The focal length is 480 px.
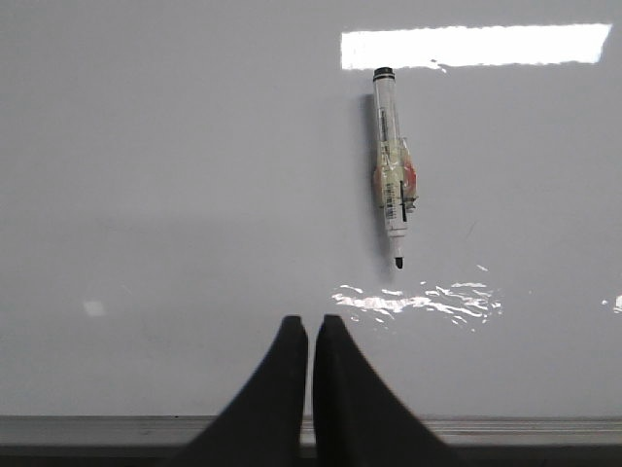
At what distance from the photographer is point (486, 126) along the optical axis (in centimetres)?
35.0

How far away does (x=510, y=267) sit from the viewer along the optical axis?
1.109 feet

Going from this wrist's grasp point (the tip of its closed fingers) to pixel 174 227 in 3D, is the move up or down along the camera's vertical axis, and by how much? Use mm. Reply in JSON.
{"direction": "up", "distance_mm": 24}

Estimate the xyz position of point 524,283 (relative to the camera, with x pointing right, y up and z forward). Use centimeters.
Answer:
(14.8, -4.8, 33.7)

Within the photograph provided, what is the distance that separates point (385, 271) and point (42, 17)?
31.3 cm

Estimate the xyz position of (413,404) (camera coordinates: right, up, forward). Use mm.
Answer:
(69, -129, 327)

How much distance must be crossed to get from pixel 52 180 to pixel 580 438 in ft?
1.32

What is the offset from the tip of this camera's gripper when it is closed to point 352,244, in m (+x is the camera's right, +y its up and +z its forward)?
(0.029, 0.011, 0.224)

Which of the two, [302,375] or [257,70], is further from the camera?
[257,70]

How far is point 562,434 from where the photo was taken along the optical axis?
32.1 centimetres

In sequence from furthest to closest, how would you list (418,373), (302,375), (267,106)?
1. (267,106)
2. (418,373)
3. (302,375)

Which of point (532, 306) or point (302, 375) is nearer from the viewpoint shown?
point (302, 375)

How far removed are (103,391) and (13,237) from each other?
125 millimetres

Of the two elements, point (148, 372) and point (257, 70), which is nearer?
point (148, 372)

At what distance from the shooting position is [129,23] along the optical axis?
1.176 ft

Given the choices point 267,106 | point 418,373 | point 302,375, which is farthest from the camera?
point 267,106

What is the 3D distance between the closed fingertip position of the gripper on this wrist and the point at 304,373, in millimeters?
31

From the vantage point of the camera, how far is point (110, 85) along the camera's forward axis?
13.91 inches

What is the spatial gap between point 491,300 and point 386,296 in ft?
0.24

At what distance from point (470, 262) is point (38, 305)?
0.30 meters

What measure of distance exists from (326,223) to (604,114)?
0.22 m

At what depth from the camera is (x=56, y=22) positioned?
14.09 inches

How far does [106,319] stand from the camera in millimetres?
334

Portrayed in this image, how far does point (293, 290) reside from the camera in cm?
33.7

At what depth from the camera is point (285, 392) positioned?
80 mm

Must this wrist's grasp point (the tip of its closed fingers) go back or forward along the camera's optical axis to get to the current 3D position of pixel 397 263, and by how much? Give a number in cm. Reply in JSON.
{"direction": "forward", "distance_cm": 20.5}

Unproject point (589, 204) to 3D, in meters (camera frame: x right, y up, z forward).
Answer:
(0.197, 0.007, 0.343)
